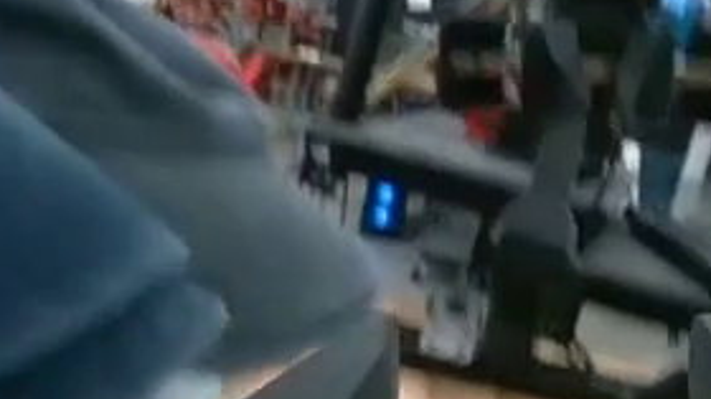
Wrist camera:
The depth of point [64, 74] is 29.9 cm.
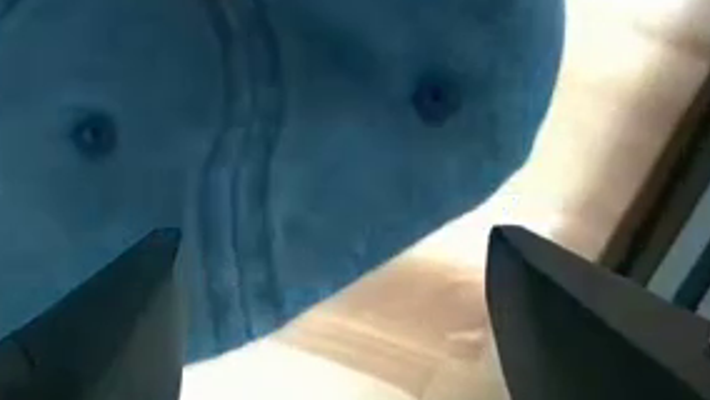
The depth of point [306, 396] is 20.7 cm.
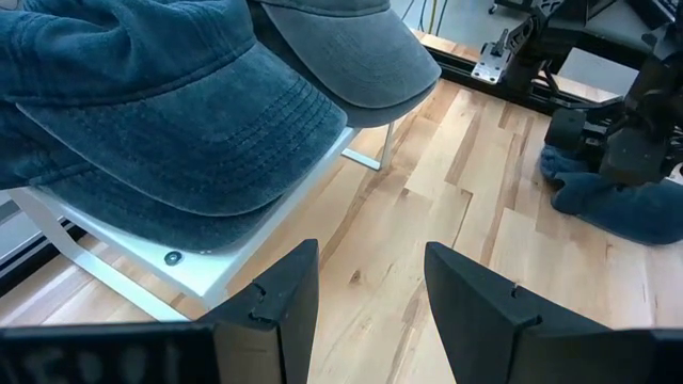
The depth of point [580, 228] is 45.8 cm.
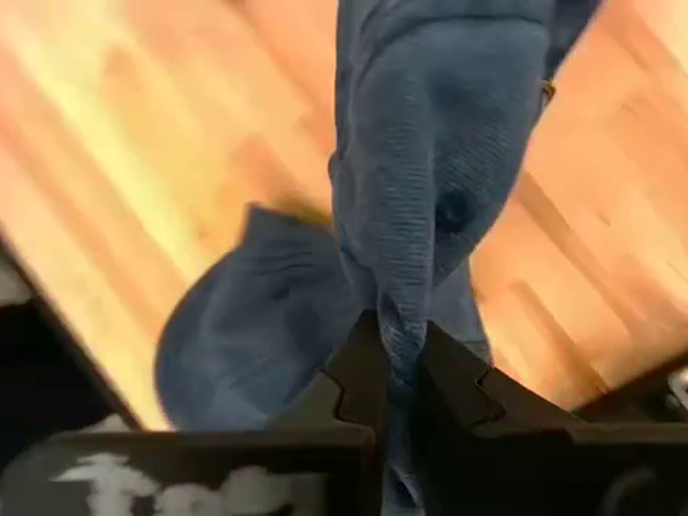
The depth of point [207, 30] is 35.2 cm.
